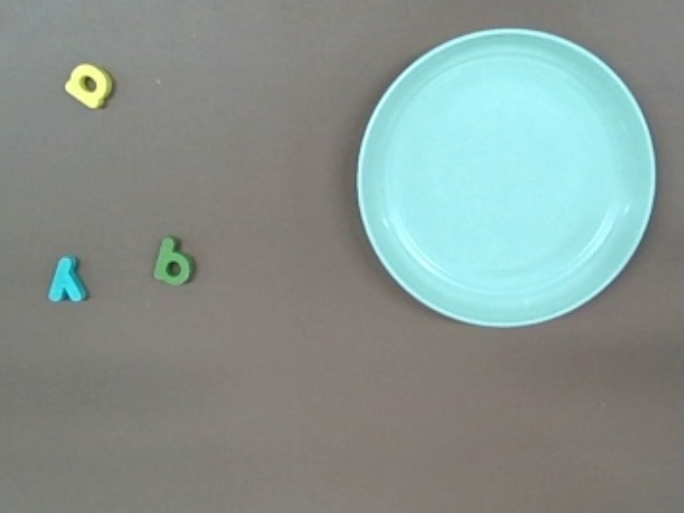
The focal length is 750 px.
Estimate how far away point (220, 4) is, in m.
0.491
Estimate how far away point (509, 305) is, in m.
0.533
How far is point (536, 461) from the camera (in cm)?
57.9
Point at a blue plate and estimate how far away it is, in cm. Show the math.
Location: (505, 161)
Opposite edges: (359, 177), (654, 177)
Size in the image = 654 - 359 = 295 px
Physical size ≈ 19.7 cm
Depth = focal length * physical size / size in the image = 750 * 19.7 / 295 = 50.1 cm
